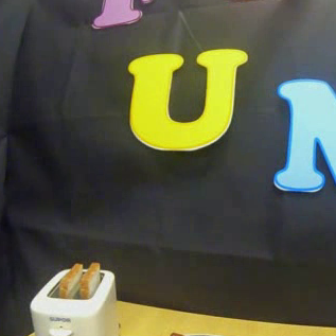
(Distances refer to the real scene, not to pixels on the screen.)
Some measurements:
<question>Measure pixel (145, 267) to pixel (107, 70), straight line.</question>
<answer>That's roughly 23.8 inches.</answer>
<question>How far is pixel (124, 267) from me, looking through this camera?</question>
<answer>Estimated at 34.5 inches.</answer>
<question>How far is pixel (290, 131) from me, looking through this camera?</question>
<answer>28.5 inches.</answer>
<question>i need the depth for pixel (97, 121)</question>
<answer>Its depth is about 35.6 inches.</answer>
